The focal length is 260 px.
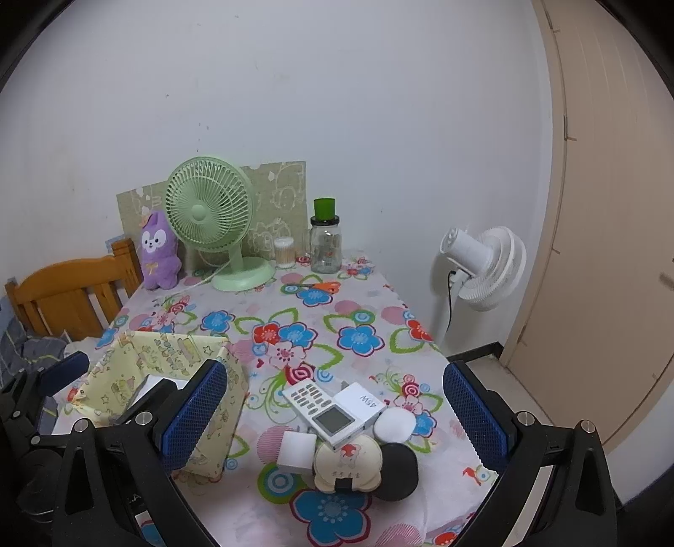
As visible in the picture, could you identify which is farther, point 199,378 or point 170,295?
point 170,295

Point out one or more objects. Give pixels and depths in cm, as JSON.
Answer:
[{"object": "white remote", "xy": [322, 412], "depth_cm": 27.7}, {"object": "small white box", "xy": [360, 400], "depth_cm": 30.1}, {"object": "white cube", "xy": [297, 452], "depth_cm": 23.9}, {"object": "cream round case", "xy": [348, 463], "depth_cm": 22.7}]

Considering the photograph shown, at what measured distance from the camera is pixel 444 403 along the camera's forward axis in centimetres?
31.2

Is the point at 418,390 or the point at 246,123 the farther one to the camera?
the point at 246,123

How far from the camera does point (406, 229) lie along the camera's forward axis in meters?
0.806

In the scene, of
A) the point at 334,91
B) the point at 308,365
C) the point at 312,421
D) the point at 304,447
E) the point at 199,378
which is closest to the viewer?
the point at 199,378

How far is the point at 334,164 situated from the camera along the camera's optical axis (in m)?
0.666

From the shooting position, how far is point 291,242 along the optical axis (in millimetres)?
676

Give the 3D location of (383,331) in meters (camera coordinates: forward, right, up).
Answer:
(0.456, 0.086, -0.078)

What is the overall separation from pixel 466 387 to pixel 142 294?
30.50 inches

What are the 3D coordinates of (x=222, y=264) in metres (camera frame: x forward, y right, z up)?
(0.729, -0.340, 0.074)

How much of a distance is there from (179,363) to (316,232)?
0.427 m

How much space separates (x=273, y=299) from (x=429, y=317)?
70.4 centimetres

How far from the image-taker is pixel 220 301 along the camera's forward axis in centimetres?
55.2

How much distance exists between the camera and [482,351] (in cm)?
127.4

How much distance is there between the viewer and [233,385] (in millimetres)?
290

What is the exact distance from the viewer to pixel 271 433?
28.3 centimetres

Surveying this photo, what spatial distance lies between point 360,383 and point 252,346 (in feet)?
0.639
